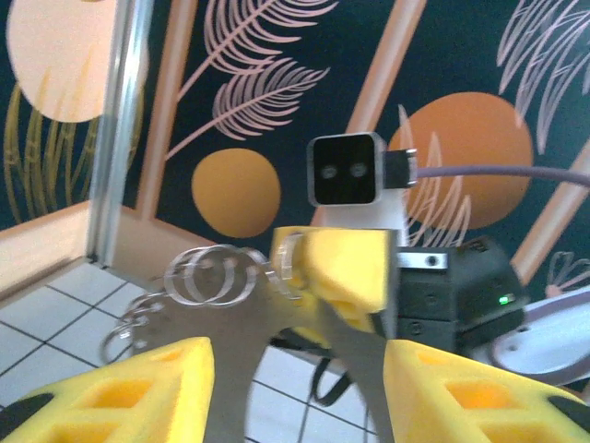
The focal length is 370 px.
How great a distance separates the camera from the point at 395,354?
85mm

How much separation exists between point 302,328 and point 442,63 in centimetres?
54.5

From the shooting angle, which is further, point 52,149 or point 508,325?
point 52,149

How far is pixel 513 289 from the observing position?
234 mm

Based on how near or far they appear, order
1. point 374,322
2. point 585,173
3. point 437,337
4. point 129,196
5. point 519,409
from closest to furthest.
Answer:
point 519,409 < point 374,322 < point 437,337 < point 585,173 < point 129,196

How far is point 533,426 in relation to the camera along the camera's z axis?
5.8cm

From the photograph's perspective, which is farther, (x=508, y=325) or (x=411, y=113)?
(x=411, y=113)

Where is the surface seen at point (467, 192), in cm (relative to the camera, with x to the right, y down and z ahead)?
(29.4, -5.2, 61.0)

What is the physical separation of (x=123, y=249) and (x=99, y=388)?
31.54 inches

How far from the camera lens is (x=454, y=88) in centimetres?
56.4

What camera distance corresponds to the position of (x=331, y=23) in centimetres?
57.0

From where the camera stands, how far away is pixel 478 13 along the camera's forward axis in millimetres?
526

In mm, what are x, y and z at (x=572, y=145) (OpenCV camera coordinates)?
(431, -120, 556)

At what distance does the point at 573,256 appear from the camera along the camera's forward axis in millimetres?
608

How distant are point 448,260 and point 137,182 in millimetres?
678

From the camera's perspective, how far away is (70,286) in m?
0.65

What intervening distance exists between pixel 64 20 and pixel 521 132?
2.297 feet

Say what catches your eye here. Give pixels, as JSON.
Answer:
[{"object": "keyring", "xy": [207, 276]}]
